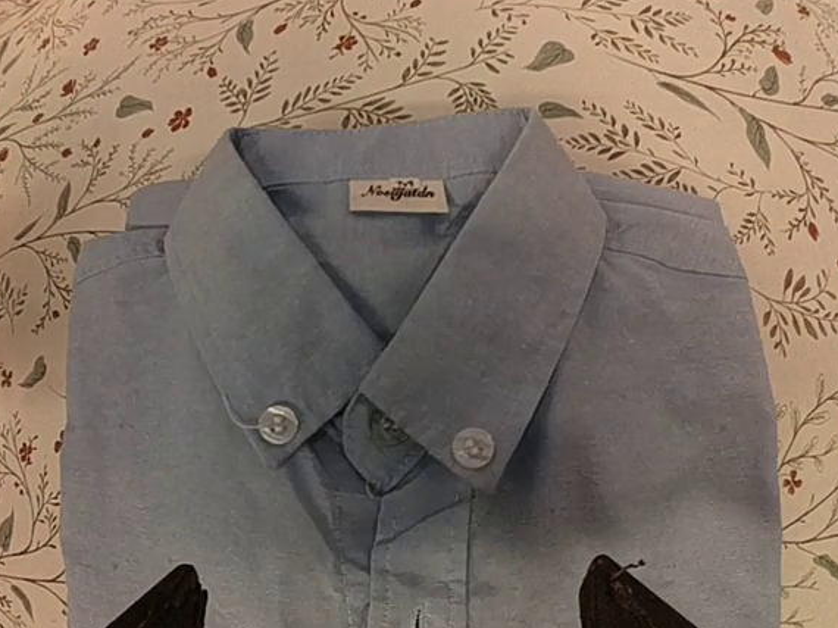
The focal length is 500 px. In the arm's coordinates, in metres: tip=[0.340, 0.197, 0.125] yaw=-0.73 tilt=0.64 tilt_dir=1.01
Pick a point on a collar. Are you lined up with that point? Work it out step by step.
Collar: at (384, 280)
Where the gripper would land, going straight down: (414, 538)
Offset right in the image ≈ -0.006 m
Offset up in the image ≈ 0.080 m
Image right, in the arm's axes = (cos(yaw), sin(yaw)) = (cos(-0.73), sin(-0.73)) = (0.745, -0.667)
Image up, in the arm's axes = (-sin(yaw), cos(yaw)) = (0.667, 0.745)
Move = offset right · image right + offset up · image up = -0.006 · (0.745, -0.667) + 0.080 · (0.667, 0.745) = (0.049, 0.064) m
Target = tip + move = (0.340, 0.197) + (0.049, 0.064) = (0.389, 0.261) m
Distance to move = √(0.049² + 0.064²) = 0.081 m
Lined up (within 0.02 m)? 0.081 ≥ 0.02, so no
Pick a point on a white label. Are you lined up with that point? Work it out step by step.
White label: at (403, 194)
Where the gripper would land, going straight down: (414, 538)
Offset right in the image ≈ 0.000 m
Offset up in the image ≈ 0.111 m
Image right, in the arm's axes = (cos(yaw), sin(yaw)) = (cos(-0.73), sin(-0.73)) = (0.745, -0.667)
Image up, in the arm's axes = (-sin(yaw), cos(yaw)) = (0.667, 0.745)
Move = offset right · image right + offset up · image up = 0.000 · (0.745, -0.667) + 0.111 · (0.667, 0.745) = (0.074, 0.083) m
Target = tip + move = (0.340, 0.197) + (0.074, 0.083) = (0.414, 0.280) m
Distance to move = √(0.074² + 0.083²) = 0.111 m
Lined up (within 0.02 m)? 0.111 ≥ 0.02, so no
